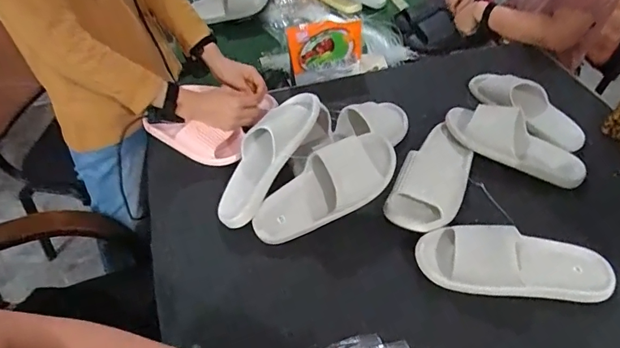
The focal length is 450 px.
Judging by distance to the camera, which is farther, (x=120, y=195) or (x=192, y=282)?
(x=120, y=195)

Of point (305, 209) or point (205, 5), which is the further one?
point (205, 5)

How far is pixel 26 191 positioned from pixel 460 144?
1280 mm

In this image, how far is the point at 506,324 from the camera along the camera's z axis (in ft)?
2.125

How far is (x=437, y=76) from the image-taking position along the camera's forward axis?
115.5 centimetres

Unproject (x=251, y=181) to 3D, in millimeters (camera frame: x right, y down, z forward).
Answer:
(-101, 13, 769)

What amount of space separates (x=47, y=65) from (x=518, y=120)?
859 millimetres

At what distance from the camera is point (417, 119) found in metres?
1.164

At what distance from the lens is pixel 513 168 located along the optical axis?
2.755ft

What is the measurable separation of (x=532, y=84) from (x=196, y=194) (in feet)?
2.365

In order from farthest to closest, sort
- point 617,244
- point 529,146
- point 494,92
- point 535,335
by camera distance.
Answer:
point 494,92 → point 529,146 → point 617,244 → point 535,335

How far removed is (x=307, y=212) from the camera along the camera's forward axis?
0.738 m

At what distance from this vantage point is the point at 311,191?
743 millimetres

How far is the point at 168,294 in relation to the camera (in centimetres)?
72.1

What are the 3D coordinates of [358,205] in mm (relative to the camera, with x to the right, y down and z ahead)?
(81, 52, 735)

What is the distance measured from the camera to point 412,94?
3.819 feet

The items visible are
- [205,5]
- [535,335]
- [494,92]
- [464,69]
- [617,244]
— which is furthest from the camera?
[205,5]

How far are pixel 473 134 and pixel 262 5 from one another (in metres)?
0.883

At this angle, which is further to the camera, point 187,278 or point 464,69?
point 464,69

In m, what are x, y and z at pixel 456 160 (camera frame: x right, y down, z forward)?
(0.275, -0.026, 0.839)

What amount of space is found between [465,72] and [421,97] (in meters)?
0.126

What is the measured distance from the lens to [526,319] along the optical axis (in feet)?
2.122

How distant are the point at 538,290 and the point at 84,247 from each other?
1537mm
